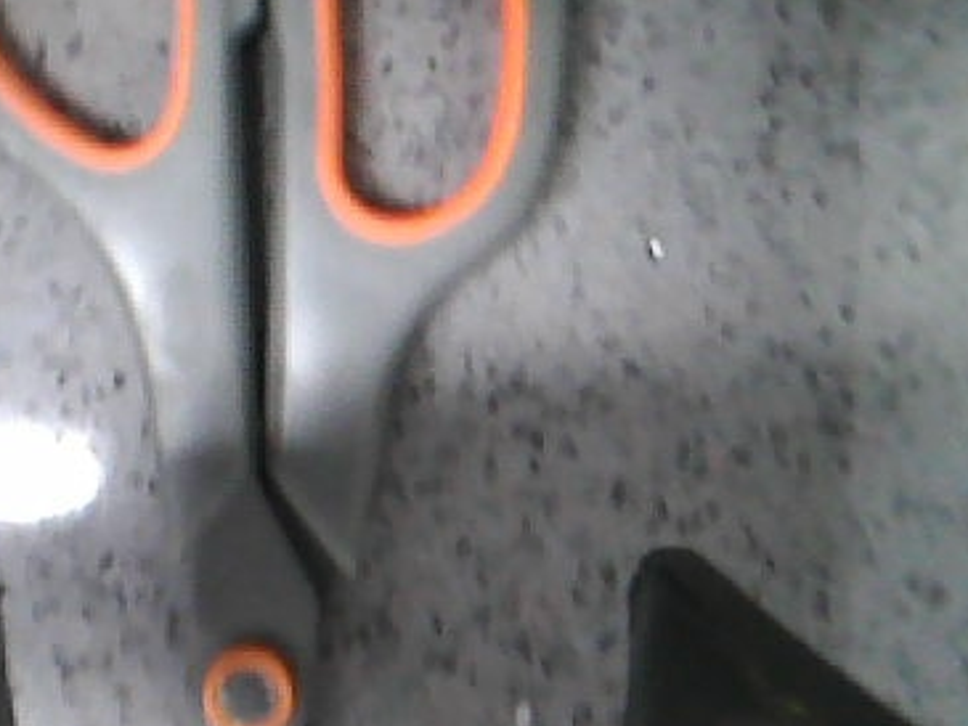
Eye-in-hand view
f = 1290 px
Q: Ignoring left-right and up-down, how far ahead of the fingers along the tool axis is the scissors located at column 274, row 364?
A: 0.042 meters
